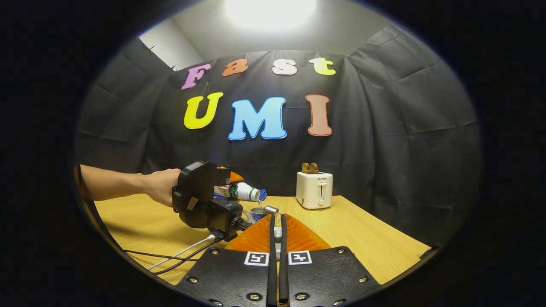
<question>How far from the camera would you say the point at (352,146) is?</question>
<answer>72.9 cm.</answer>
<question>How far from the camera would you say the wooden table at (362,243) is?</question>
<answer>20.3 cm.</answer>
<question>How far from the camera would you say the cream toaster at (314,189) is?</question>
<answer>50.8 cm.</answer>
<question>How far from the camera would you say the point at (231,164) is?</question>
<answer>80.8 cm.</answer>
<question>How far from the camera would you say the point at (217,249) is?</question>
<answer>6.1 cm.</answer>
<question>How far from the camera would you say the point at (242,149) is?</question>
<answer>80.1 cm.</answer>
